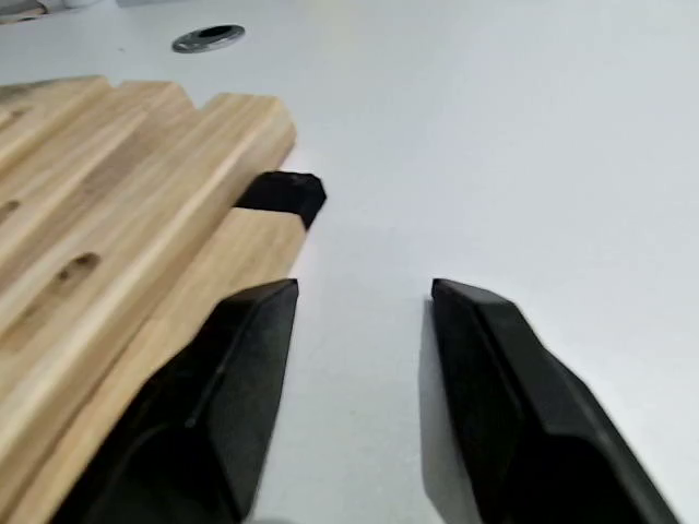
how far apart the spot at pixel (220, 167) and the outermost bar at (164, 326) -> 6.0 cm
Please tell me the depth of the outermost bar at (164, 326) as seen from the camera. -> 8.9 cm
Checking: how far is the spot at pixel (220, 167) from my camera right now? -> 11.7 cm
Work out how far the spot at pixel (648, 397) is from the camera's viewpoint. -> 7.4 cm
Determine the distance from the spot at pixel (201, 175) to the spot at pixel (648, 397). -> 14.0 cm
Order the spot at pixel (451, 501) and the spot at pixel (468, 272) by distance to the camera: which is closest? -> the spot at pixel (451, 501)
